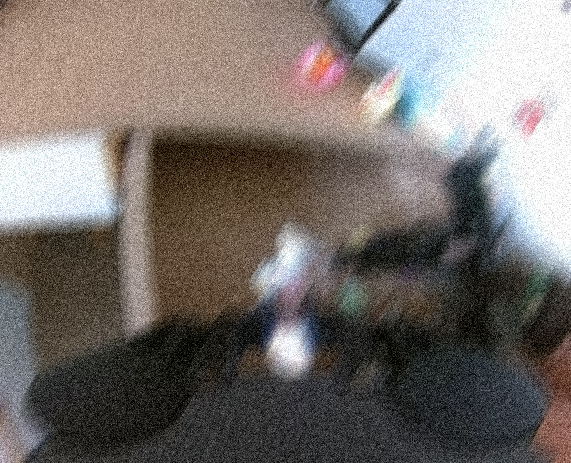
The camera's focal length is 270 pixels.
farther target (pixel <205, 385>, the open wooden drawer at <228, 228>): the open wooden drawer at <228, 228>
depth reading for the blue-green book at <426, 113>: 11.1 inches
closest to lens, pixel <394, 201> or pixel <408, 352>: pixel <408, 352>
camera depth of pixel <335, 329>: 3.8 inches
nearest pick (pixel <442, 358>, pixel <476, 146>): pixel <442, 358>
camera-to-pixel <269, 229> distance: 12.3 inches
